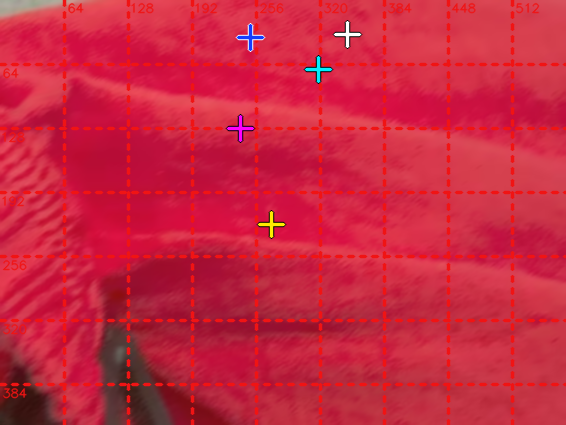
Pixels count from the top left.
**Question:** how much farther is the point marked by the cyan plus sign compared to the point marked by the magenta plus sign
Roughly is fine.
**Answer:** Around 2 cm

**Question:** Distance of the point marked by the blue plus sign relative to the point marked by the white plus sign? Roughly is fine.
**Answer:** Around 2 cm

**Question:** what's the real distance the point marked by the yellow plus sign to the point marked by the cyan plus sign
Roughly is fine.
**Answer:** Around 4 cm

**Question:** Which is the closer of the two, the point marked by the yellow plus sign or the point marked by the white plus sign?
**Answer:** The point marked by the yellow plus sign

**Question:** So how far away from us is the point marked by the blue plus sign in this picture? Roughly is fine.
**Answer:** Around 15 cm

